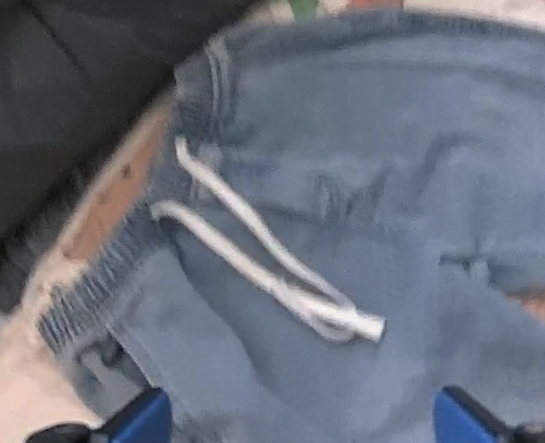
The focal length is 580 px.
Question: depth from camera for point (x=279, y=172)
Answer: ~471 mm

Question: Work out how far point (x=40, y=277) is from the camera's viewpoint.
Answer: ~496 mm

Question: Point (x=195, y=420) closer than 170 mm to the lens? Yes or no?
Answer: no

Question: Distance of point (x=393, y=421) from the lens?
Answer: ~401 mm

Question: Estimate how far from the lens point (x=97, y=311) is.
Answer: ~432 mm

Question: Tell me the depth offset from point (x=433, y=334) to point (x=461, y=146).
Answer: ~72 mm

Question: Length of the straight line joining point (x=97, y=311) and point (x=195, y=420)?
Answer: ~117 mm

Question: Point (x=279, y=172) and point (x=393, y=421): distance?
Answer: ~213 mm

